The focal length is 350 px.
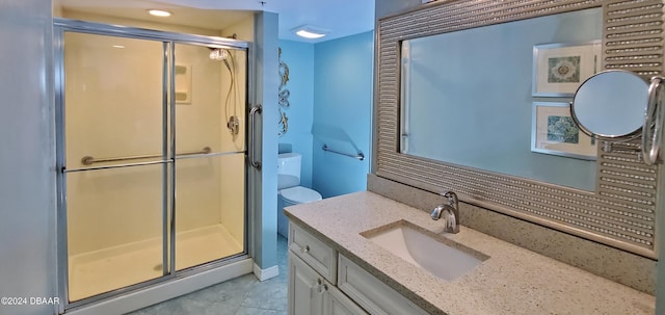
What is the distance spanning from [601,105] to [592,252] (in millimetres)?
447

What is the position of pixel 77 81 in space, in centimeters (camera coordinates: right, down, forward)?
(-181, -54, 248)

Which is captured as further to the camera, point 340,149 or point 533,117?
point 340,149

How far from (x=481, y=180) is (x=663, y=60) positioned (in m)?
0.65

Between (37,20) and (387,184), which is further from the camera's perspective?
(387,184)

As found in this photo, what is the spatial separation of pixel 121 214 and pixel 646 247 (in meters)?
3.30

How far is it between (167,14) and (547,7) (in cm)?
241

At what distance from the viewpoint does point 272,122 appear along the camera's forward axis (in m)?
2.63

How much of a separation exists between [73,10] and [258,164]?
5.45ft

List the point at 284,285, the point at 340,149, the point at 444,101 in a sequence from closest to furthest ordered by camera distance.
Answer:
the point at 444,101
the point at 284,285
the point at 340,149

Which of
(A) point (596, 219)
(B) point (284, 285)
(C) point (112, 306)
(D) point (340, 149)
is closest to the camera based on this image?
(A) point (596, 219)

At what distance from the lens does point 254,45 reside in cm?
259

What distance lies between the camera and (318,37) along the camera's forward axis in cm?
338

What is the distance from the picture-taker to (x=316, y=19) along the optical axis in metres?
2.67

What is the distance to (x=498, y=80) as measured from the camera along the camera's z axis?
4.56ft

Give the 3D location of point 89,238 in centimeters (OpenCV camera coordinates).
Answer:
(-195, 65, 280)

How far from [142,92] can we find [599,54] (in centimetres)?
291

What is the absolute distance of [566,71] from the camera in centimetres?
117

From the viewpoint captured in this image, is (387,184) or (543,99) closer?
(543,99)

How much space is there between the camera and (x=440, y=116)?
1.65 metres

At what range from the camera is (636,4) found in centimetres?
97

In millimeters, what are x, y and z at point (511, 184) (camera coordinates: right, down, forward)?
(668, 101, 1300)

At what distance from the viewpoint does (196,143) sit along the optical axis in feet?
10.1
